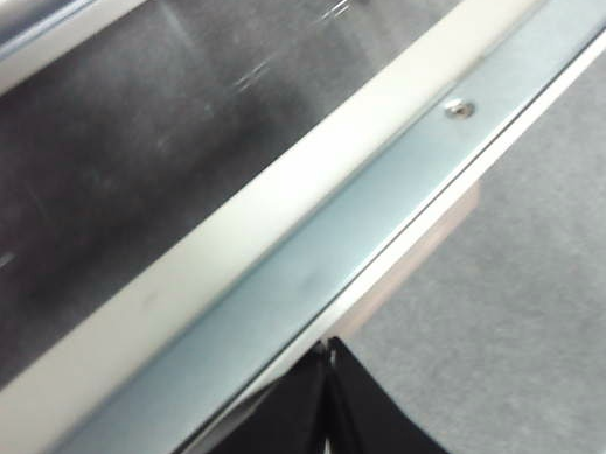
the point at [478, 312] camera range	245 mm
camera range to the point at [593, 348]	252 mm
sensor-to-point at [450, 167] distance	118 mm
camera range to the point at [0, 231]	226 mm
estimated 3D distance, the point at [593, 348] to the point at [105, 229]	233 mm
distance camera to the point at [105, 229]	234 mm
the point at [120, 225] z-depth	235 mm
